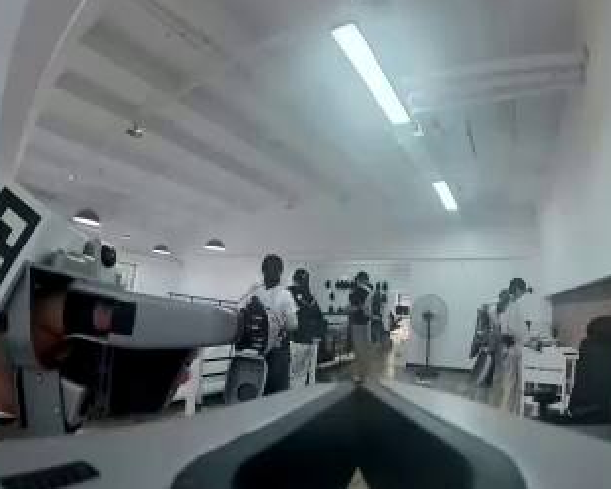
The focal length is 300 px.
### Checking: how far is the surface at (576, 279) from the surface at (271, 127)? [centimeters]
I'd say 385.7 cm.

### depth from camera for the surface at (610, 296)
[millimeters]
The surface at (610, 296) sits about 1478 mm away.

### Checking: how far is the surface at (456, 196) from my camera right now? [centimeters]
It's roughly 424.7 cm from the lens.

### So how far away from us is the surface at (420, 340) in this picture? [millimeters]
Close to 4794 mm.

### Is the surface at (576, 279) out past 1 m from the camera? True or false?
True

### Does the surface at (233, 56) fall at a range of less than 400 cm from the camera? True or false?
True

